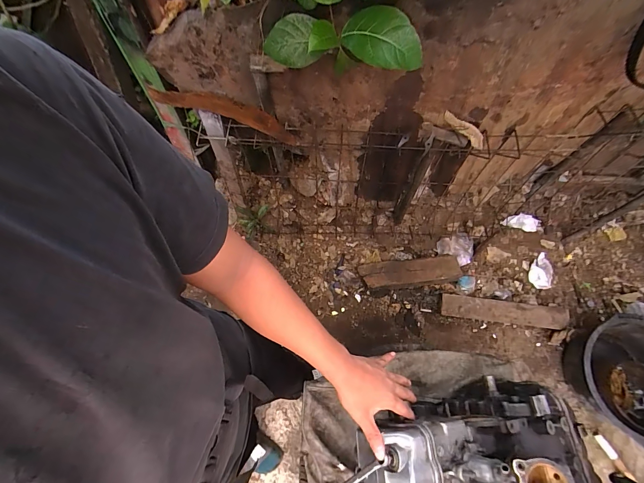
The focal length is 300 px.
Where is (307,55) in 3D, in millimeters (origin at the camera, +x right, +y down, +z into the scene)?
(-30, -374, 612)

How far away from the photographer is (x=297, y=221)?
55.07 inches

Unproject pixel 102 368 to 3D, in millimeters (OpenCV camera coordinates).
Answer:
(-130, 75, 180)

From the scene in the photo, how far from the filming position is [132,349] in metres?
0.20

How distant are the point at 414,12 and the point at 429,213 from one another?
0.89 m

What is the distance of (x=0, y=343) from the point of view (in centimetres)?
13.7

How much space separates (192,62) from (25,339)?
2.670 ft

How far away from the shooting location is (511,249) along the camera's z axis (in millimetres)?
1443

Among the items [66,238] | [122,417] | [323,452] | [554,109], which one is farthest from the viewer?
[554,109]

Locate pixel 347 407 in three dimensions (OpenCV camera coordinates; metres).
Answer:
(0.036, 0.236, 0.432)

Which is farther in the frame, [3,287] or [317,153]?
[317,153]

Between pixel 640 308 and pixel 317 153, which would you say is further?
pixel 640 308

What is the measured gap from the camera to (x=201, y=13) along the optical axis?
682 mm

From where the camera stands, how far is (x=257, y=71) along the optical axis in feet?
2.46

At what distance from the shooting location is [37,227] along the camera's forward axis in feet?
0.52

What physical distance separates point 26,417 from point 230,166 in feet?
3.24

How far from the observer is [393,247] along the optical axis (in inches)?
57.41

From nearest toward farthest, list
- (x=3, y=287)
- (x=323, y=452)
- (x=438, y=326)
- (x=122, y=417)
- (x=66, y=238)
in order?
(x=3, y=287), (x=66, y=238), (x=122, y=417), (x=323, y=452), (x=438, y=326)

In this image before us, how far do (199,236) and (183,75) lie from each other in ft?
2.31

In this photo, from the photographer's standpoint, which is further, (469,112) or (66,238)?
(469,112)

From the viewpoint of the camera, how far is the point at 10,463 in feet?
0.47

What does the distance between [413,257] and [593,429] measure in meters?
0.94

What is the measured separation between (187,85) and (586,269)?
1815mm
